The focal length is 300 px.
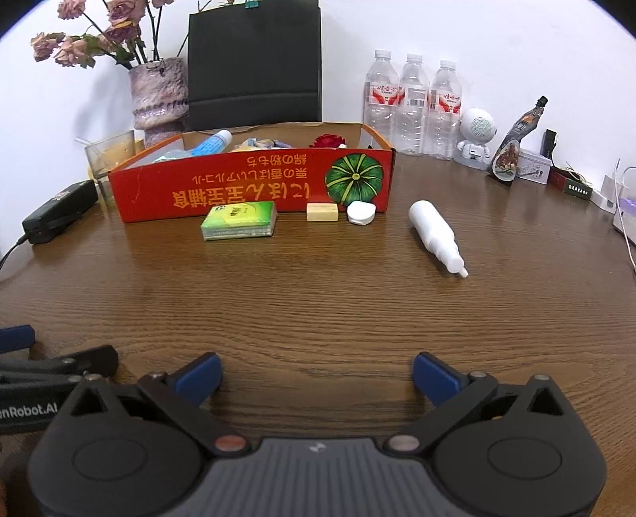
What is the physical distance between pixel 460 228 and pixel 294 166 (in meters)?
0.185

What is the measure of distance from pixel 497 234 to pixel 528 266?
6.2cm

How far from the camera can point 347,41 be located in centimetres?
44.1

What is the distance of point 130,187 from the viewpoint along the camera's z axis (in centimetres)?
27.2

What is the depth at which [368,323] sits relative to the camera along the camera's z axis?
0.180 metres

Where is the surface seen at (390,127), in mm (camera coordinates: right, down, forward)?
(145, -323, 529)

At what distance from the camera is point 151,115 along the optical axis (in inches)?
17.57

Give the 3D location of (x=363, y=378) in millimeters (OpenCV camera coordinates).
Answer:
(23, 48, 149)

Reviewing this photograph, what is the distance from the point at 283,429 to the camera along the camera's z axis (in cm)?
12.6

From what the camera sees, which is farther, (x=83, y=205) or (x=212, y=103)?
(x=212, y=103)

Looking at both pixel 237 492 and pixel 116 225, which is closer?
pixel 237 492

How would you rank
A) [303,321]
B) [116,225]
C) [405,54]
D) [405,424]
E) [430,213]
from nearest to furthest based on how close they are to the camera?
[405,424] → [303,321] → [430,213] → [116,225] → [405,54]

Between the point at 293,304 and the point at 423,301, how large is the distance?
8.9cm

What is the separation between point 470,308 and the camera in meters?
0.190

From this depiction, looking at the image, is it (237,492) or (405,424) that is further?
(405,424)

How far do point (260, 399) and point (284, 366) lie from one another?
24 mm

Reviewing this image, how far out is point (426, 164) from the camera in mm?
497

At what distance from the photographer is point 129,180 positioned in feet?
0.874

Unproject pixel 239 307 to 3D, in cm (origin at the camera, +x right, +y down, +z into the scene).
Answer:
(-5.3, 1.4, 19.1)

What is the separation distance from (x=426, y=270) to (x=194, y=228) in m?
0.224

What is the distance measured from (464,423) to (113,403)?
95 millimetres

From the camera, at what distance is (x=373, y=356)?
6.32 inches

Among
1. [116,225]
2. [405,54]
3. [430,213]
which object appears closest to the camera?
[430,213]
